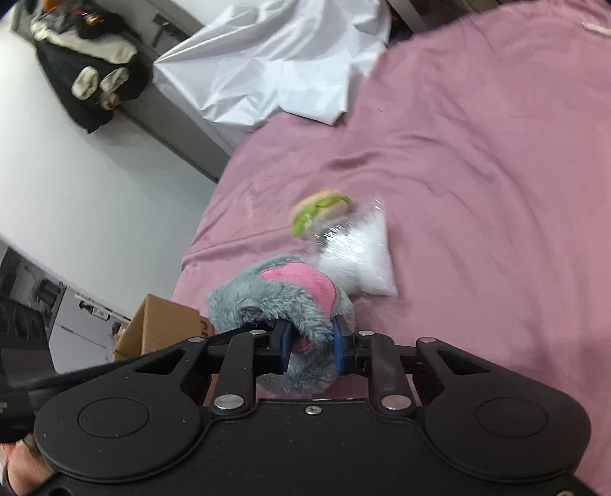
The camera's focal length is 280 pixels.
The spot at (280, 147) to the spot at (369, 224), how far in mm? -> About 314 millimeters
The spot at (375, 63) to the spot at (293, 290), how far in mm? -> About 400 millimeters
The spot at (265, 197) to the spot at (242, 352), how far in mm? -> About 341 millimeters
